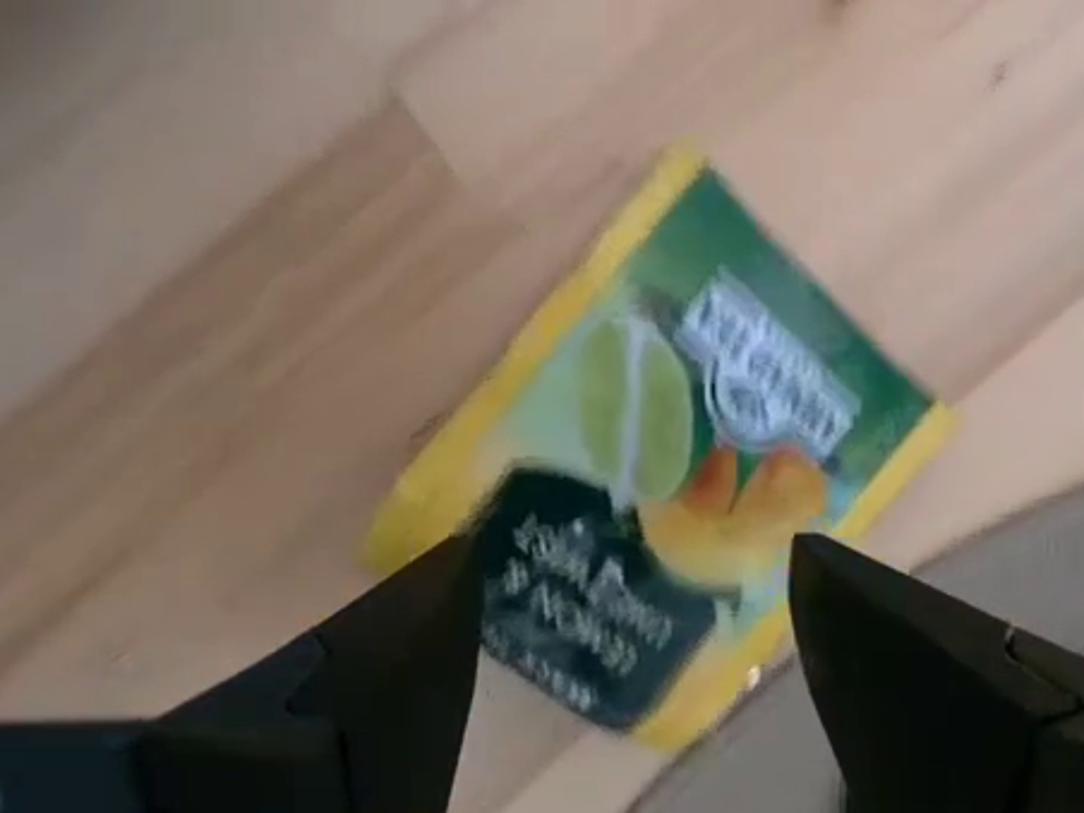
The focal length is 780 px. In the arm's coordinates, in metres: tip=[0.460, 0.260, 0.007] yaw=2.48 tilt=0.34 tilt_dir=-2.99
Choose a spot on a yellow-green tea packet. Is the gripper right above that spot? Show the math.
Yellow-green tea packet: pixel (660, 456)
Where the gripper would land: (623, 558)
Gap right in the image ≈ 0.005 m
Gap up in the image ≈ 0.015 m
Image right, in the arm's axes = (cos(yaw), sin(yaw)) = (cos(2.48), sin(2.48)) = (-0.789, 0.614)
Image up, in the arm's axes = (-sin(yaw), cos(yaw)) = (-0.614, -0.789)
Move = gap right × image right + gap up × image up = 0.005 × (-0.789, 0.614) + 0.015 × (-0.614, -0.789) = (-0.013, -0.009) m
New position = tip + move = (0.460, 0.260) + (-0.013, -0.009) = (0.447, 0.251) m
Length of the move = √((-0.013)² + (-0.009)²) = 0.016 m
Lined up (within 0.02 m)? 0.016 < 0.02, so yes
